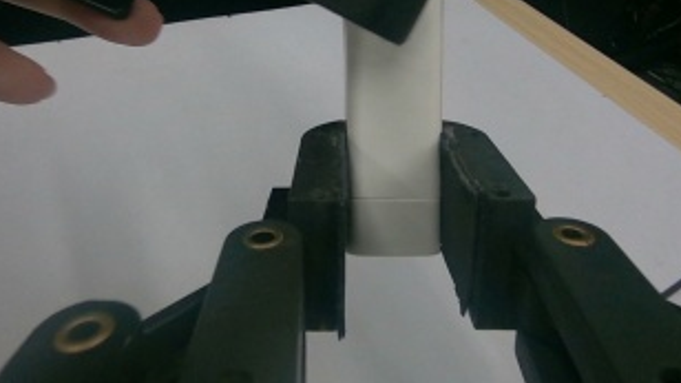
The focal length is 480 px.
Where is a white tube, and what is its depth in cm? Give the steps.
Location: (392, 74)
Edges: (348, 118), (441, 118)
Size in the image = 441 - 348 = 93 px
Real size: about 1.8 cm
Depth = focal length * real size / size in the image = 480 * 1.8 / 93 = 9.3 cm
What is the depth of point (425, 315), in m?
0.23
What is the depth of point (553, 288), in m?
0.06
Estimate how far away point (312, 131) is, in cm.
10.0
